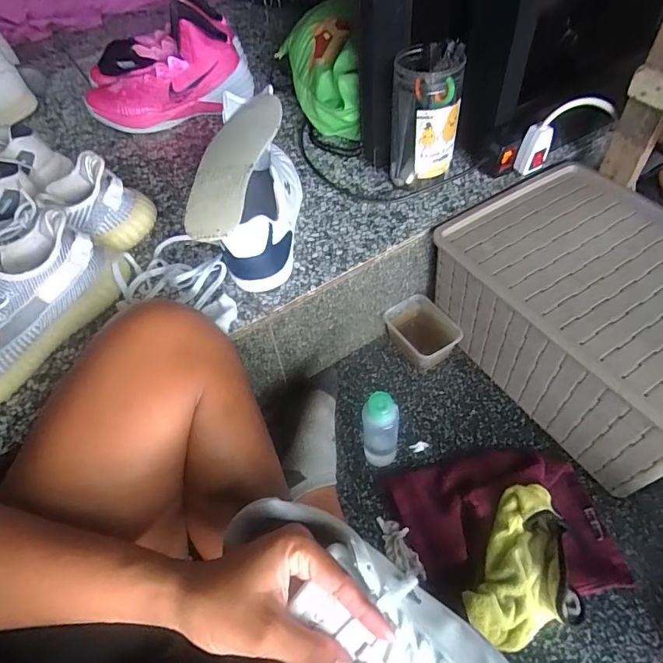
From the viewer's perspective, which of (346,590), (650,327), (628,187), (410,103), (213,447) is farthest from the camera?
(628,187)

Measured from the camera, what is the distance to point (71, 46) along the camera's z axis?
1133 millimetres

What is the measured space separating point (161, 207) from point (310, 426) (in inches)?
16.21

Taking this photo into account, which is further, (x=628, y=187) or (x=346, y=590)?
(x=628, y=187)

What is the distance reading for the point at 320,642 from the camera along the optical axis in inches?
11.27

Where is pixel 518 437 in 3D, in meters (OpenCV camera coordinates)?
(0.255, 0.145, 0.625)

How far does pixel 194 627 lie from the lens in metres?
0.288

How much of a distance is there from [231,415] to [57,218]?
30.0 cm

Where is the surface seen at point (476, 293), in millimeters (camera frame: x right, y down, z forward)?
(190, -49, 599)

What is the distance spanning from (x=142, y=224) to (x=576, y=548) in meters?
0.687

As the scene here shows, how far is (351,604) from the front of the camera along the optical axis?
0.295 m

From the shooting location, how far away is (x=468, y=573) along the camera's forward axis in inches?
19.89

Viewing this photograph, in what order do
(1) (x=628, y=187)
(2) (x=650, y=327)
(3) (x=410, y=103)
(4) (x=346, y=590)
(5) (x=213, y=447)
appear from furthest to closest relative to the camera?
1. (1) (x=628, y=187)
2. (3) (x=410, y=103)
3. (2) (x=650, y=327)
4. (5) (x=213, y=447)
5. (4) (x=346, y=590)

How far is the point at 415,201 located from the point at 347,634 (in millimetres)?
541

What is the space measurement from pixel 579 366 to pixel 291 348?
348 mm

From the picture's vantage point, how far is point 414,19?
56.1cm

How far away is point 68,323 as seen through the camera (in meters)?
0.534

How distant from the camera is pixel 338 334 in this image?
2.210ft

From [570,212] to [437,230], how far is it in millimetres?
190

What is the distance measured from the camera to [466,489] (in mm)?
559

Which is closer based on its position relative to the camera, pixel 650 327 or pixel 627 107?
pixel 650 327

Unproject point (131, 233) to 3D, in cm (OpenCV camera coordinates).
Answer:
(-27.3, -13.4, 62.4)
